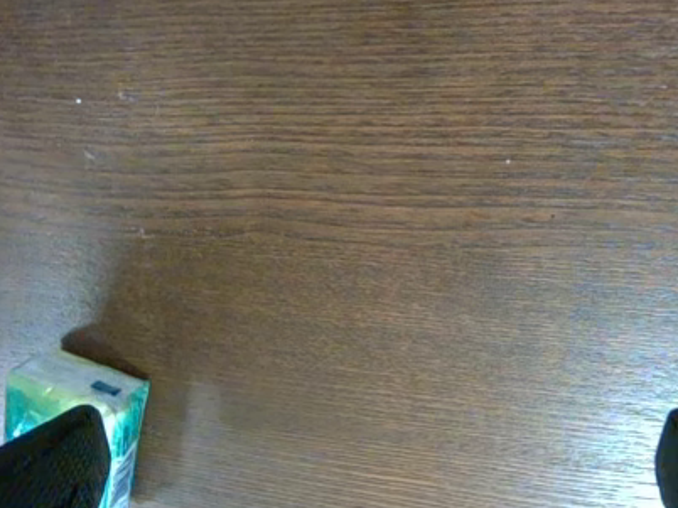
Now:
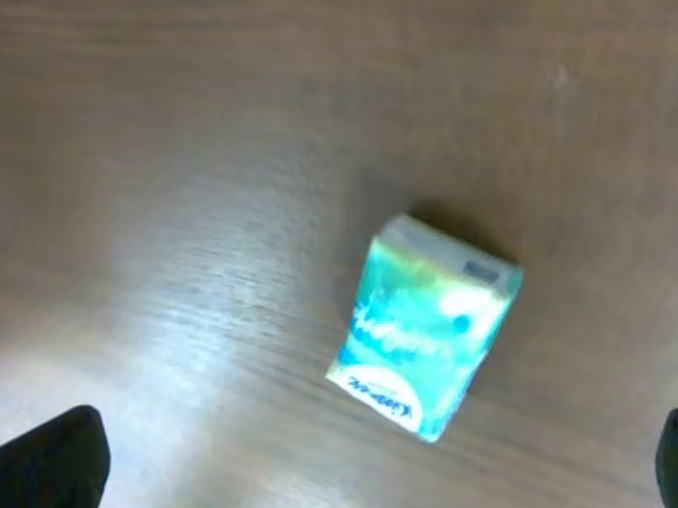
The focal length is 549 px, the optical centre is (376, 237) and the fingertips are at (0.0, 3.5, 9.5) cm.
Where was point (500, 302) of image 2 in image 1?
[118, 413]
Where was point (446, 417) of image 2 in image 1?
out of view
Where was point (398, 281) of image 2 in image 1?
[28, 406]
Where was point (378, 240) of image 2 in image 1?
[12, 373]
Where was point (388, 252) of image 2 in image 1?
[19, 383]
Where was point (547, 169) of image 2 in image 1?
[149, 298]
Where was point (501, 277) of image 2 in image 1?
[125, 392]
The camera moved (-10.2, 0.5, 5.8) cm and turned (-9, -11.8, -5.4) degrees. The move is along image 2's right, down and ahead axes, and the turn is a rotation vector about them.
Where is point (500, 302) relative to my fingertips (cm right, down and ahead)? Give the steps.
In image 1: (118, 413)
Lens distortion: small
Without the rotation = (118, 413) rotated by (9, 11.8, 5.4) degrees = (242, 296)
Parallax in x = 242 − 500 = -258 px
Pixels from centre = 242 − 376 = -134 px
Depth = (focal length × move right − pixels from centre × move ahead) / parallax = (549 × (-10.2) − (-134) × 5.8) / (-258) = (-5599.8 − (-777.2)) / (-258) = -4822.6 / (-258) = 18.7 cm
Right of the camera = (x − centre x) × depth / focal length = (500 − 376) × 18.7 / 549 = 4.2 cm
Down from the camera = (y − centre y) × depth / focal length = (302 − 237) × 18.7 / 549 = 2.2 cm
Offset = (right, down, depth) − fingertips = (4.2, 2.2, 18.7) − (0.0, 3.5, 9.5) = (4.2, -1.3, 9.2) cm
Between the fingers? no
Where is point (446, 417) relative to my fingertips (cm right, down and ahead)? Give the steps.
In image 1: out of view, so can't triangulate
Estimated depth ≈ 20.6 cm
Right of the camera = (x − centre x) × depth / focal length = (446 − 376) × 20.6 / 549 = 2.6 cm
Down from the camera = (y − centre y) × depth / focal length = (417 − 237) × 20.6 / 549 = 6.8 cm
Offset = (right, down, depth) − fingertips = (2.6, 6.8, 20.6) − (0.0, 3.5, 9.5) = (2.6, 3.3, 11.1) cm
Between the fingers? no
